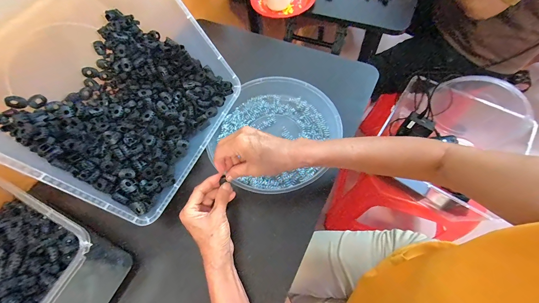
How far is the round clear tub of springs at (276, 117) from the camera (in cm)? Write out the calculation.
Opposite edges: (308, 83), (247, 190)
Actual span: about 22.7 cm
Span in pixels = sqrt((308 - 247)^2 + (190 - 83)^2) = 123 px
Focal length: about 240 px
Distance from the camera = focal length * actual span / span in pixels = 240 * 22.7 / 123 = 44.3 cm
